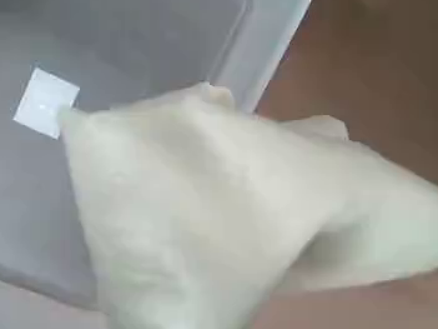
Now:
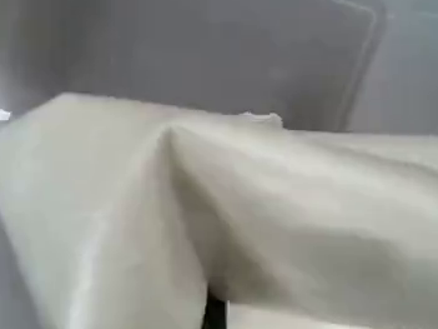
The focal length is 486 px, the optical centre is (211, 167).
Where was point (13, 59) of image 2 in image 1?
out of view
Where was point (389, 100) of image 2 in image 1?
[249, 63]
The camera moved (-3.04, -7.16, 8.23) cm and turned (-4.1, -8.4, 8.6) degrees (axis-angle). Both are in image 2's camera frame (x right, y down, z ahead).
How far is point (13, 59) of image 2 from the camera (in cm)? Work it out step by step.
Match in image 1: out of view, so can't triangulate
Depth ≈ 27.5 cm
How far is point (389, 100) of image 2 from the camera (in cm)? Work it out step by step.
Match in image 1: (249, 63)
Lens distortion: small
Corrected for the turn = (249, 63) rotated by (4.1, 8.4, -8.6) degrees = (304, 13)
Shift in y = 13 - 100 = -87 px
Pixels from centre = 13 - 167 = -154 px
Depth = (focal length · move down - pixels from centre · move ahead) / shift = (486 · (-7.16) - (-154) · 8.23) / (-87) = (-3479.76 - (-1267.42)) / (-87) = -2212.34 / (-87) = 25.4 cm
